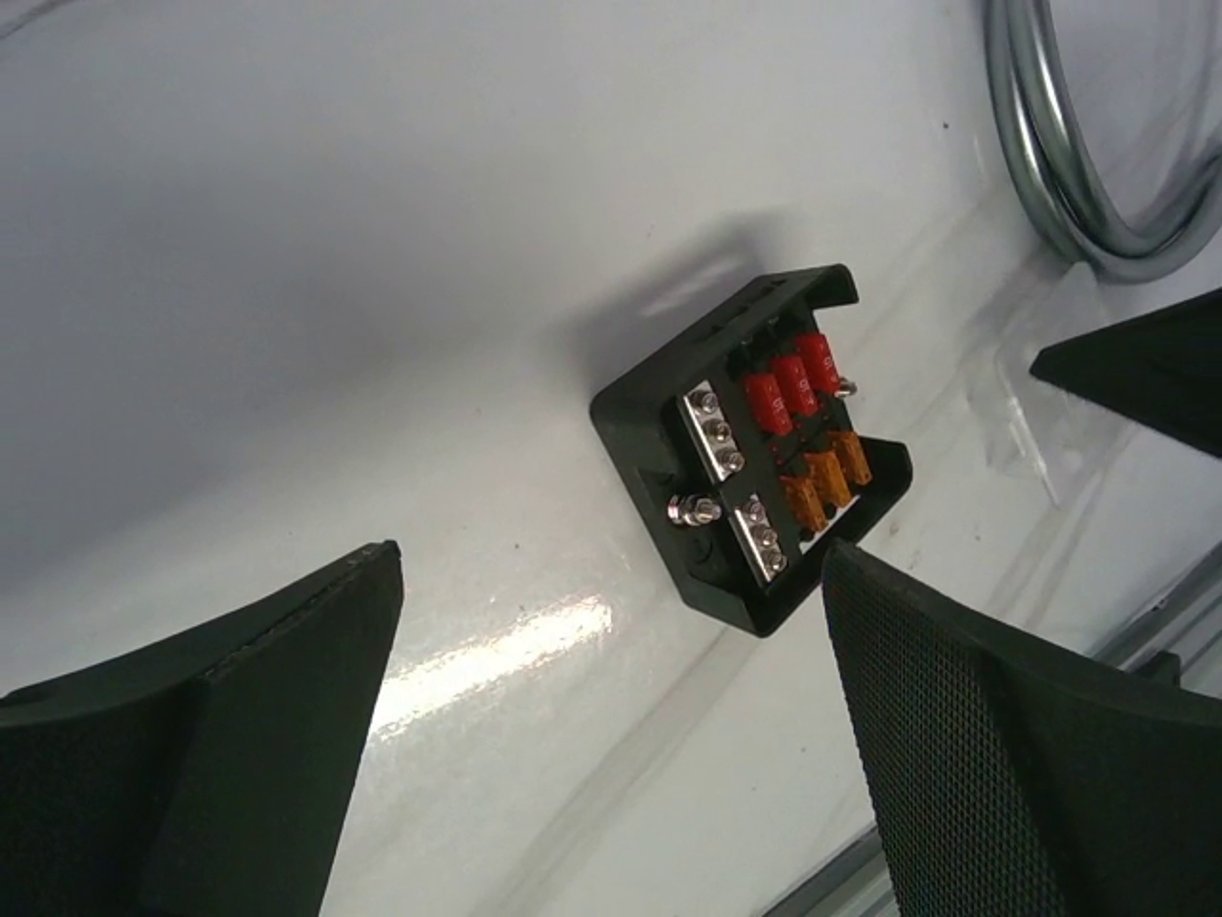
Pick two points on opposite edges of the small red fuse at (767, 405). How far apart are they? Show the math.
Real size ≈ 1.9 cm
Edges: (757, 374), (777, 433)
Apparent size = √((777 - 757)² + (433 - 374)²) = 62 px
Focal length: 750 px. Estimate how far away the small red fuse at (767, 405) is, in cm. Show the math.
Depth = focal length × real size / apparent size = 750 × 1.9 / 62 = 23.0 cm
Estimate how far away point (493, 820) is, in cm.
22.0
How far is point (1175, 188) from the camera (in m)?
0.43
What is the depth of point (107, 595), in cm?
16.0
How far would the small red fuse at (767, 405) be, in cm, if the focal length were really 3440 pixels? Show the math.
Depth = focal length × real size / apparent size = 3440 × 1.9 / 62 = 105.4 cm
